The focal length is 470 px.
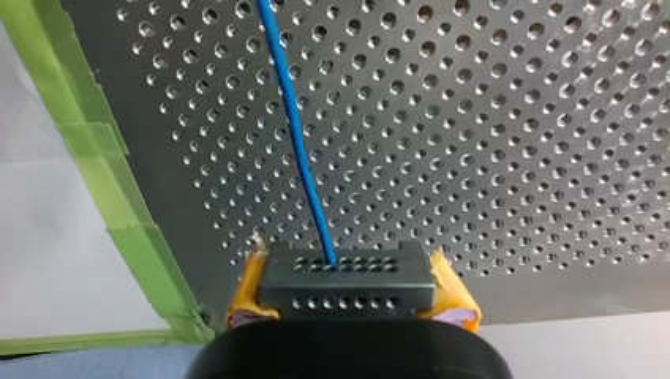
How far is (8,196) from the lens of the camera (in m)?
0.371

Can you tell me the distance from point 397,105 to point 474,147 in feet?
0.200

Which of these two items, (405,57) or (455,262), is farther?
(455,262)

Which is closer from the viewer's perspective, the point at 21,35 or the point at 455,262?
the point at 21,35

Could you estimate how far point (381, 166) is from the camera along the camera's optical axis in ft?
1.082

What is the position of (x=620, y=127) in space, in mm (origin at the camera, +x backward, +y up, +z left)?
(-303, 48, -179)

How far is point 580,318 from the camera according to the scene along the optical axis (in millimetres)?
413

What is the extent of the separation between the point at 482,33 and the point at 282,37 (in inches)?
4.54

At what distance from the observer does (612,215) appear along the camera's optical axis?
345mm

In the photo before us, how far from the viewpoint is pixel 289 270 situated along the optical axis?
113 millimetres

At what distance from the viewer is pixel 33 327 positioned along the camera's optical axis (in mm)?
475

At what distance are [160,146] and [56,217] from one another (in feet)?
0.403

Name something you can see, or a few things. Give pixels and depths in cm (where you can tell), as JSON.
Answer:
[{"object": "dark connector", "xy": [348, 273], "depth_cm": 11.1}, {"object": "perforated table", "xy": [514, 119], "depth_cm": 30.3}, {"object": "blue cable", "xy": [296, 135]}]

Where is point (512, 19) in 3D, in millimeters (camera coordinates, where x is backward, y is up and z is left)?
(-266, 102, -98)

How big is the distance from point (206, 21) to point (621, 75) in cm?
24.5

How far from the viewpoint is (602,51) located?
27.8cm

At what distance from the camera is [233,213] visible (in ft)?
1.191
